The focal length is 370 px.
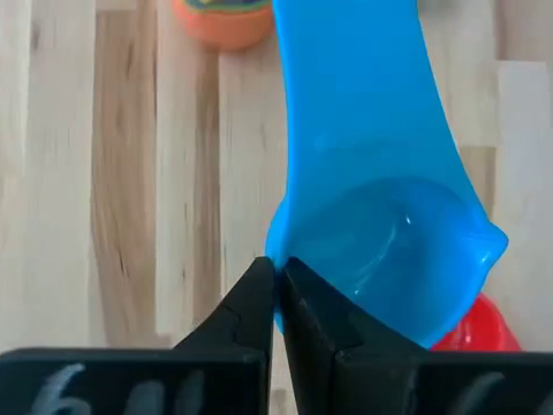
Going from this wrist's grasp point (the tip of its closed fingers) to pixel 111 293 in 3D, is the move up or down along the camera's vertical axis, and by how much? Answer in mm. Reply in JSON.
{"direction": "down", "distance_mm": 37}

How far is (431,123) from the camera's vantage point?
0.385 ft

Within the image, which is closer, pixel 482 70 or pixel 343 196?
pixel 343 196

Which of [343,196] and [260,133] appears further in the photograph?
[260,133]

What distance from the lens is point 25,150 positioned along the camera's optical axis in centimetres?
23.9

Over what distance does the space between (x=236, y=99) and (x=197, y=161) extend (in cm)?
5.4

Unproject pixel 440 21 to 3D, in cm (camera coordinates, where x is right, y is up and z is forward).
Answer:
(12.9, 14.8, 30.7)

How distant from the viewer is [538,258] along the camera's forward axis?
0.301m

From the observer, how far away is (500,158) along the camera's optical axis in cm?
30.4

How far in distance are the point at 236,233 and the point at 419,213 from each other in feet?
0.508

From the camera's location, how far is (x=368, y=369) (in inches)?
1.97

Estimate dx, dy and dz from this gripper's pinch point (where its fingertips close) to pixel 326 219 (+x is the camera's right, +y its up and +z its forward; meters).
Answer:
(0.014, 0.016, 0.007)

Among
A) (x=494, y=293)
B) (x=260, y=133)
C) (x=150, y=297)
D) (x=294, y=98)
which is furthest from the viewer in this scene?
(x=494, y=293)

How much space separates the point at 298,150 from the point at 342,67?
0.088 feet

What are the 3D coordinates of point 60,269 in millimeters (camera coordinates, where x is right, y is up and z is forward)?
(-144, -41, 235)

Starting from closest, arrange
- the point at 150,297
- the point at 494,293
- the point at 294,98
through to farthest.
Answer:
1. the point at 294,98
2. the point at 150,297
3. the point at 494,293

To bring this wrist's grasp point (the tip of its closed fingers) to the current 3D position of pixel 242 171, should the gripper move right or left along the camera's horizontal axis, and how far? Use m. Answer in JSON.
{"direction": "left", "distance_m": 0.025}

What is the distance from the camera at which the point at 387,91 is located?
11.3cm

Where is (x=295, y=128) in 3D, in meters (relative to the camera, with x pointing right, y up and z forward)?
(0.005, 0.023, 0.108)

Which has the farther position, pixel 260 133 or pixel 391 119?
pixel 260 133

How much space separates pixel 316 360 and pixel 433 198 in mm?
74

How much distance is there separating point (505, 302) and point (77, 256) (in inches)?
12.22

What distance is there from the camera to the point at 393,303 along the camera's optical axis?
129mm

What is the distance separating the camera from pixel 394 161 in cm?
11.6

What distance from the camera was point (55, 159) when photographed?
0.242 m

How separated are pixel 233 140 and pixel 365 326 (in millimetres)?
216

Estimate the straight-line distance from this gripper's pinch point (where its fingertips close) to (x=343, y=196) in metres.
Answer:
0.031
